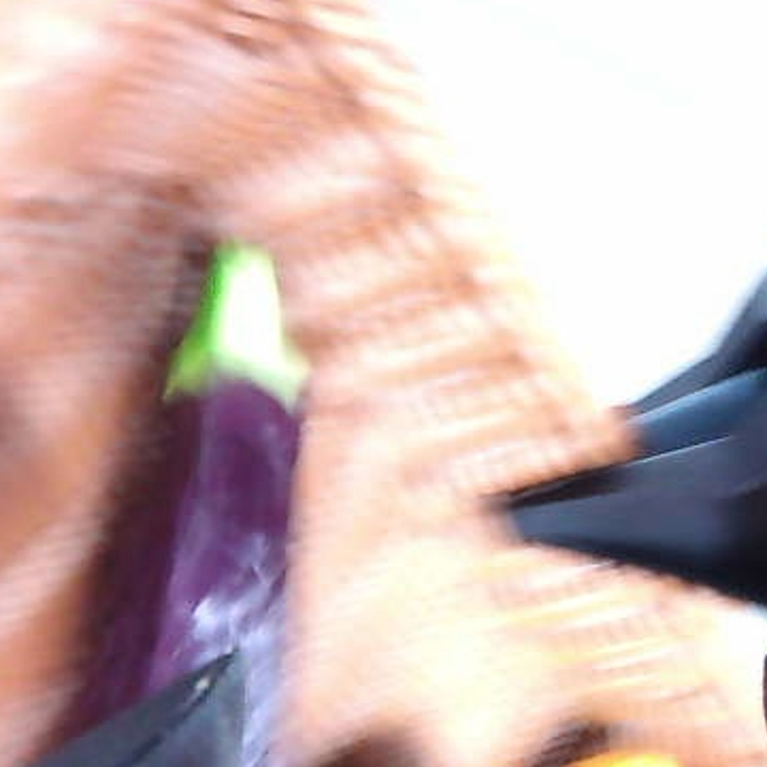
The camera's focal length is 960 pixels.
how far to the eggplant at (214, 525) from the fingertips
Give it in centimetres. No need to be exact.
The eggplant at (214, 525) sits 8 cm from the gripper's fingertips.
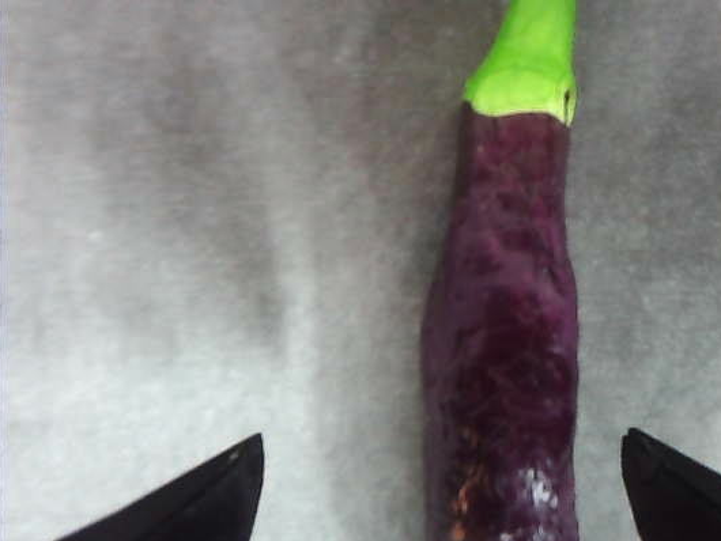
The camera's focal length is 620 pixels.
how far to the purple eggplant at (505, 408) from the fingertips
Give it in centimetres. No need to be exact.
The purple eggplant at (505, 408) sits 2 cm from the gripper's fingertips.
